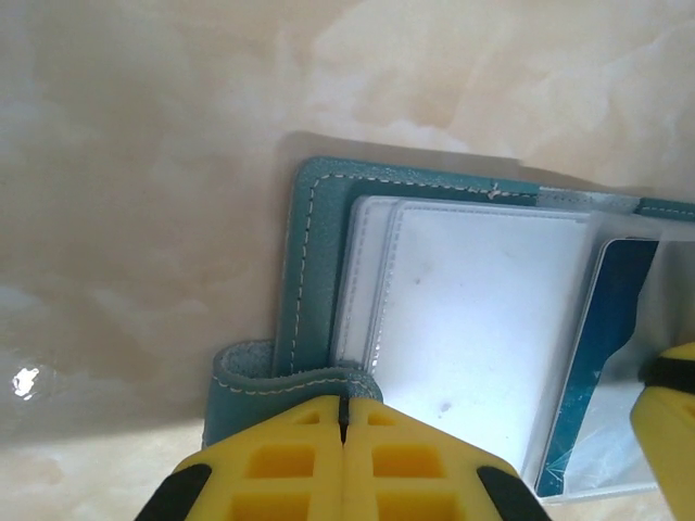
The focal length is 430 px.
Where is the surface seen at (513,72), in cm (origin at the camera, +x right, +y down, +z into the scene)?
(3.9, -4.3, 9.5)

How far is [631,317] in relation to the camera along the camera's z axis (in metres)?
0.118

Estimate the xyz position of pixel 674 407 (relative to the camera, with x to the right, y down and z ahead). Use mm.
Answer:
(83, 36, 105)

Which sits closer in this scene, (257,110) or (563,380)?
(257,110)

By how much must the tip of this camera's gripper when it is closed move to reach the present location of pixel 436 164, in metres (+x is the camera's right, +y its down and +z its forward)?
(0.021, -0.057, 0.002)

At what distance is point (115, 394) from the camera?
8.7 cm

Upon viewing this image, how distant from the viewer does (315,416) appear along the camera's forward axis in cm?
8.1

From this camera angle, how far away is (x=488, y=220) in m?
0.093

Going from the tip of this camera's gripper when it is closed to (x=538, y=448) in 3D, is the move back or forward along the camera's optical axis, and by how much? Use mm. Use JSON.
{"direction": "forward", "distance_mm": 32}

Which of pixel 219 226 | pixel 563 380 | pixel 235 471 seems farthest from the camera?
pixel 563 380

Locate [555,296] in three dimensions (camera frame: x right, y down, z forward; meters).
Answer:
(0.054, 0.008, 0.107)

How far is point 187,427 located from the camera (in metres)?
0.095

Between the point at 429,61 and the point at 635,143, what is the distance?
0.068 m

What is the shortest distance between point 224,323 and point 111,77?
0.050m

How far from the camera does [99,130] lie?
0.234 feet

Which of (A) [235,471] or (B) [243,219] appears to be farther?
(B) [243,219]

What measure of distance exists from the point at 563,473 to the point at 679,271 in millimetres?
70

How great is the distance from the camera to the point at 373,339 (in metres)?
0.094

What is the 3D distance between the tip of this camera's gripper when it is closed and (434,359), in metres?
0.026

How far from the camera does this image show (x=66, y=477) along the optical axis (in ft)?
0.291

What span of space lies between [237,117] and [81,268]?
4.0 centimetres

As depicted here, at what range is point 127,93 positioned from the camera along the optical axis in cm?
7.1

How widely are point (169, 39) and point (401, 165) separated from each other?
0.050 m

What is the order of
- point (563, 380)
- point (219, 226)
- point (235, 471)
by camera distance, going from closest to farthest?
point (235, 471) → point (219, 226) → point (563, 380)

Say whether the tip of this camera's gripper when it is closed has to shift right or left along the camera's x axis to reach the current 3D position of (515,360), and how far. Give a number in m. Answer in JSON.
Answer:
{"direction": "right", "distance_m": 0.044}

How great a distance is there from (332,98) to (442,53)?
0.085ft
